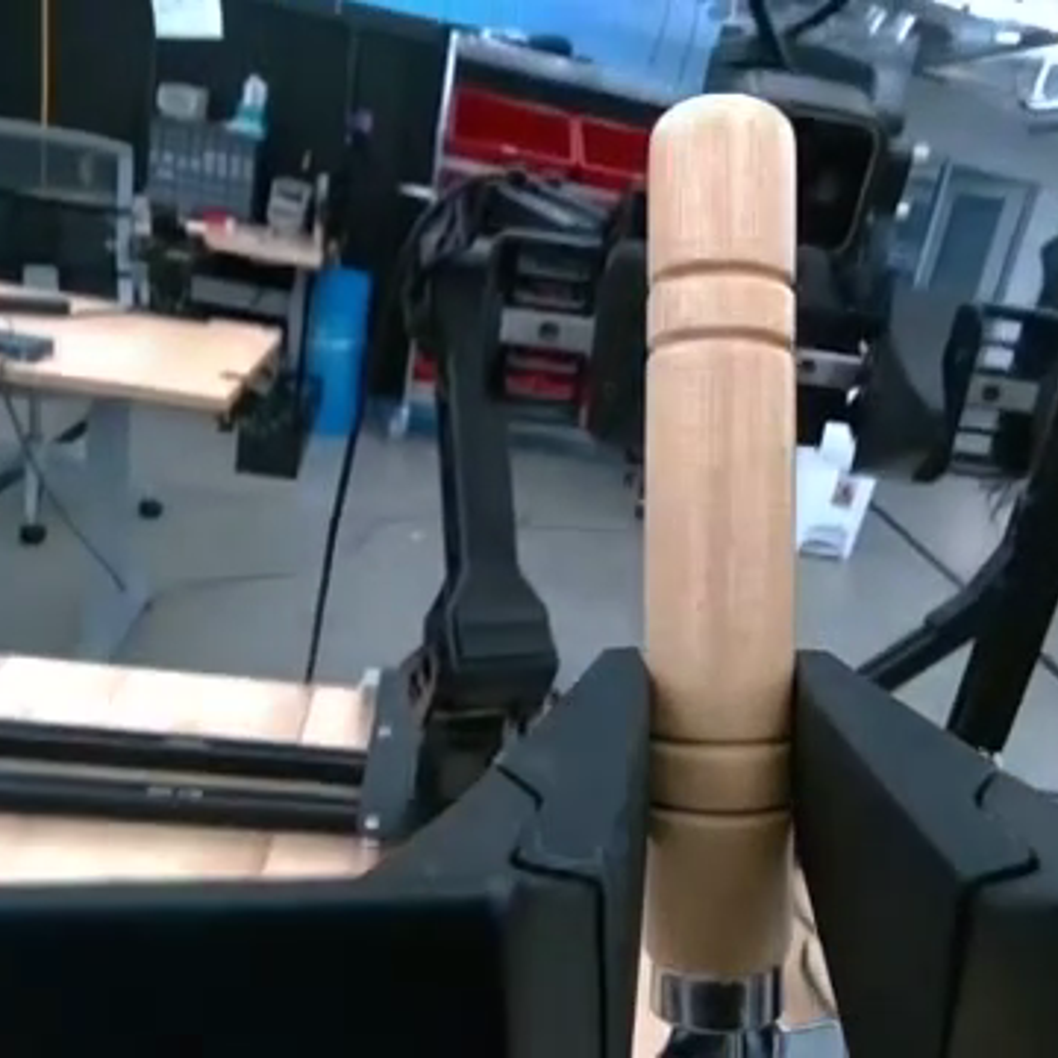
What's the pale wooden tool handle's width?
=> 15 mm.
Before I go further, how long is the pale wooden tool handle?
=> 90 mm.
